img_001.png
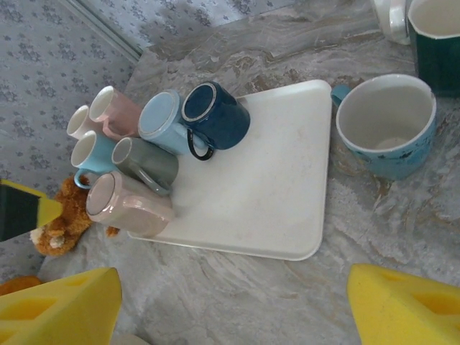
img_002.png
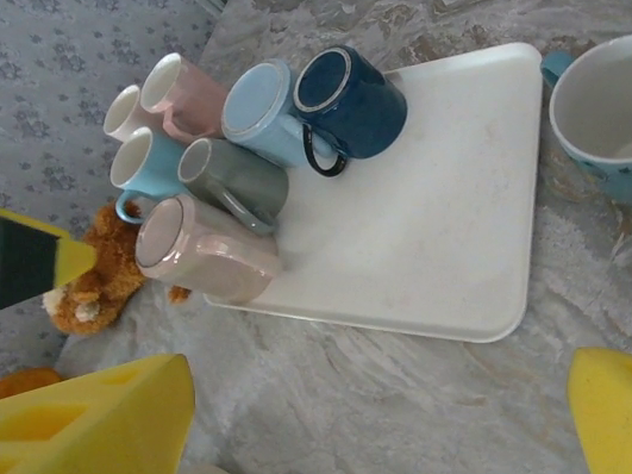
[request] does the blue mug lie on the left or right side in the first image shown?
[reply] Right.
